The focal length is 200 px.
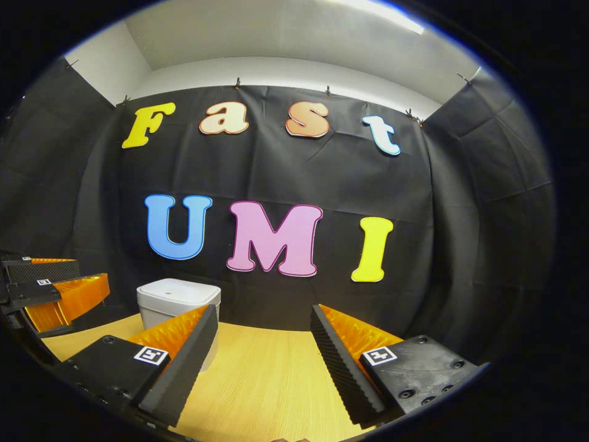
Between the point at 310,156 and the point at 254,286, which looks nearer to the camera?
the point at 254,286

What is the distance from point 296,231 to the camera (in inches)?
30.02

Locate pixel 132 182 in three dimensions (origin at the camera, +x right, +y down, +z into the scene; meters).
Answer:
(-0.739, -0.217, 0.662)

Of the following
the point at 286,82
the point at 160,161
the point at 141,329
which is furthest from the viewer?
the point at 286,82

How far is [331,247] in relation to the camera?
78.1 cm

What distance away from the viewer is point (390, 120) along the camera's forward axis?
1052 mm

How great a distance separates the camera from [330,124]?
92.2 centimetres

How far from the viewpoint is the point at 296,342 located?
0.660m

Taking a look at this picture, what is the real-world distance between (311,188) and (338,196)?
0.123 metres

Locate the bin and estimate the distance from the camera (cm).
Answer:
[177,304], 34.3 cm

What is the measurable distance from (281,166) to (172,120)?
642 millimetres

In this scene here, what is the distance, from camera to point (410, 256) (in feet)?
2.745

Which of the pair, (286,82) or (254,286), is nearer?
(254,286)

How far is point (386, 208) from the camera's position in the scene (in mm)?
855

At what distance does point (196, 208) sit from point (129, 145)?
57.1cm

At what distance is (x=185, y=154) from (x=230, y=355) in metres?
0.972

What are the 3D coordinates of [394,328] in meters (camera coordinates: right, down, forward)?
(0.554, 0.610, 0.777)

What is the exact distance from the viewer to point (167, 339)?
0.233 ft
